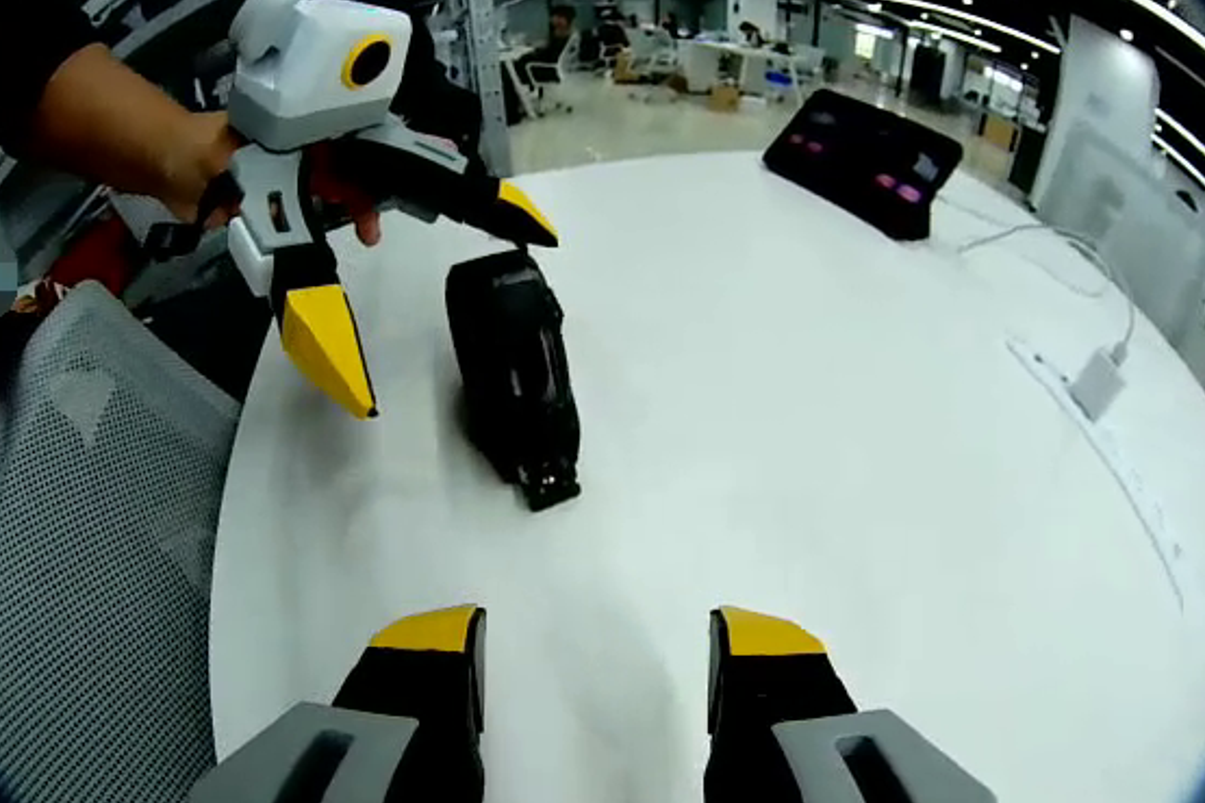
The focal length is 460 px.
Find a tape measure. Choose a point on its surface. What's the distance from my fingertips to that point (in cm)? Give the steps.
Where the fingertips would meet: at (611, 594), depth ≈ 12.5 cm
Tape measure: at (515, 374), depth ≈ 18.8 cm
Ahead = object depth - fingertip depth = 18.8 - 12.5 = 6.3 cm
Right of the fingertips ≈ -3.8 cm
Down from the fingertips ≈ -6.6 cm
Straight-line distance = √(ahead² + right² + down²) = √(6.3² + (-3.8)² + (-6.6)²) = 9.9 cm
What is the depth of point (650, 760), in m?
0.12
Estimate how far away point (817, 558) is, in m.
0.17
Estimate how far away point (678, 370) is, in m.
0.26
